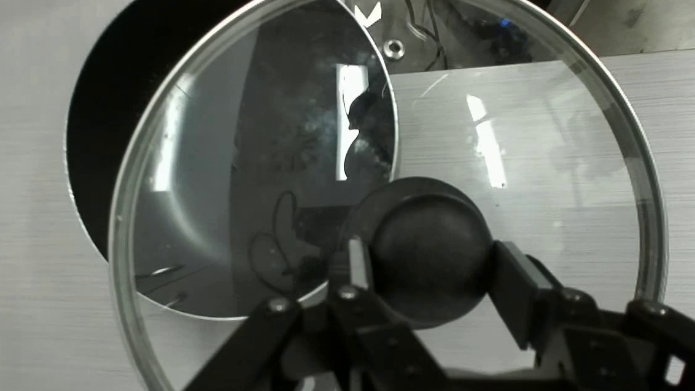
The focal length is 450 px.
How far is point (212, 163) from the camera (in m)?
0.210
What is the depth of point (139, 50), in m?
0.334
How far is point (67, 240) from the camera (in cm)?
46.0
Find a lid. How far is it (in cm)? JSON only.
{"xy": [283, 126], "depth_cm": 21.1}
